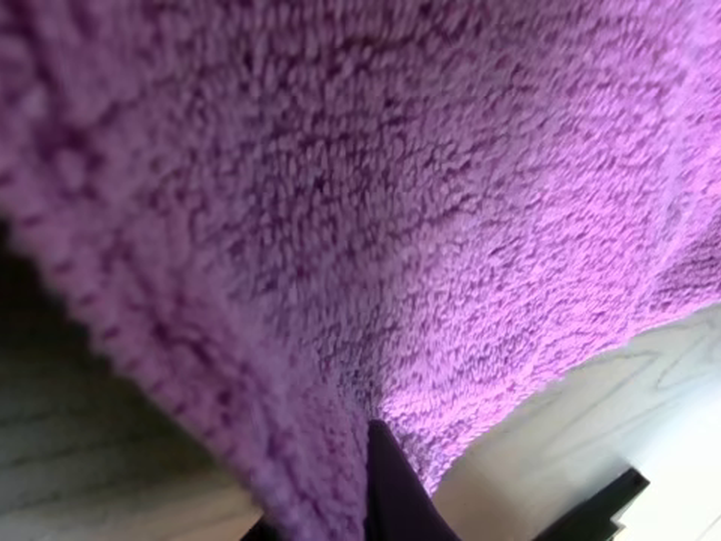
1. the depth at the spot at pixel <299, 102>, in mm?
54 mm
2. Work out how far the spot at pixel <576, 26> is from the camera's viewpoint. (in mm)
76 mm
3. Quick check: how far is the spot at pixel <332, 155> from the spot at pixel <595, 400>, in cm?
21.2 cm
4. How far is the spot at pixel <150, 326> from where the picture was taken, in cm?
5.6 cm
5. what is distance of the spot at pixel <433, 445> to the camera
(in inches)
5.1 in
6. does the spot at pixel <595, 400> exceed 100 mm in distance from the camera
yes
